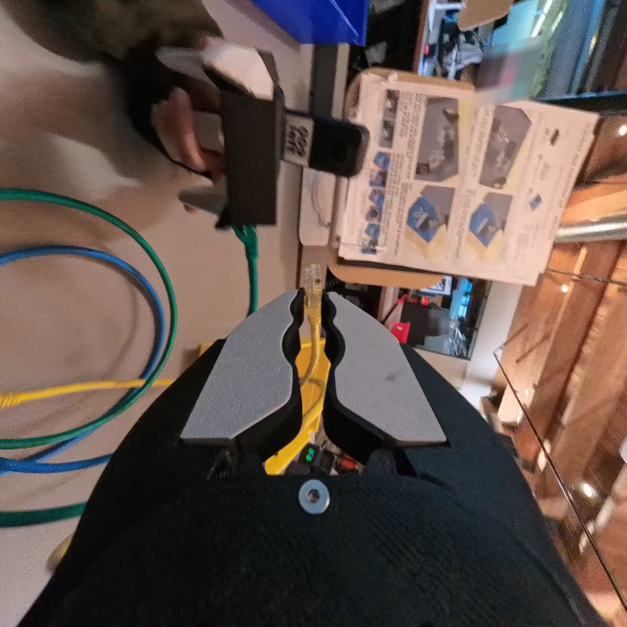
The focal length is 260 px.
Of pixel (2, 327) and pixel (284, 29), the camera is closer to pixel (2, 327).
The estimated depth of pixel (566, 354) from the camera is 447.2 cm.
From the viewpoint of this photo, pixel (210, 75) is 12.7 cm away.
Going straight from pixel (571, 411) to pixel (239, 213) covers 524.9 cm.
